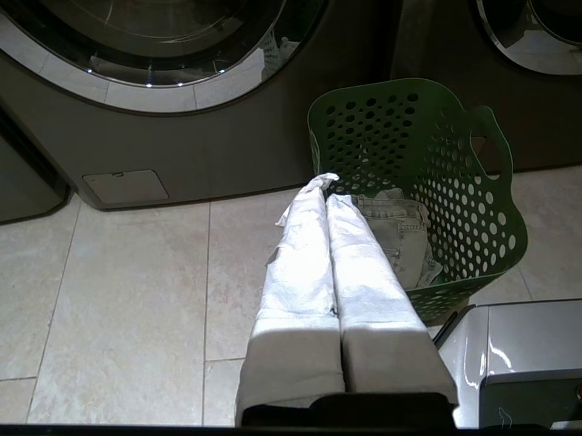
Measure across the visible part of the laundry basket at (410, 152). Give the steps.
Physical size ≈ 40.4 cm
Edge pixels: (364, 85), (496, 277)
Size in the image = √((496 − 364)² + (277 − 85)²) = 233 px
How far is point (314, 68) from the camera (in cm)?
70.2
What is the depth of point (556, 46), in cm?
64.9
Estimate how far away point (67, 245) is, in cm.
94.8
